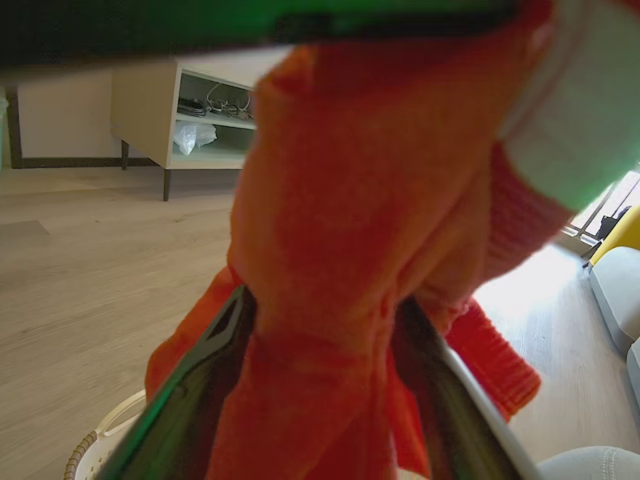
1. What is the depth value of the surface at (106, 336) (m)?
About 0.70 meters from the camera.
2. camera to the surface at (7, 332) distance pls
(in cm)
It's about 64 centimeters away.
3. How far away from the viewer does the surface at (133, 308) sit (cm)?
About 79 centimeters.
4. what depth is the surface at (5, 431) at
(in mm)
Roughly 489 millimeters.
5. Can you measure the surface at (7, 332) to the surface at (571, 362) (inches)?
That's roughly 65 inches.
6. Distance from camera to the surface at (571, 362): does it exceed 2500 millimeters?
nope
